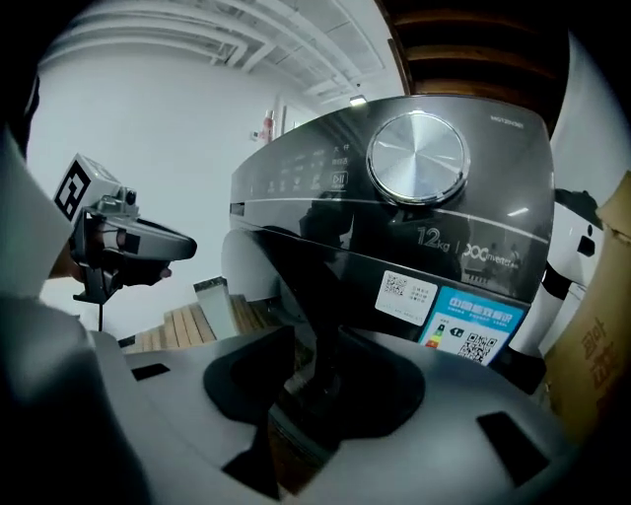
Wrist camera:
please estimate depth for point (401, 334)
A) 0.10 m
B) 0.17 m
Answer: A)
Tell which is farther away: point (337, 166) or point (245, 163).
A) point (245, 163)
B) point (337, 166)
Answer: A)
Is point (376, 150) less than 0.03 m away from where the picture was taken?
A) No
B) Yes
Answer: A)
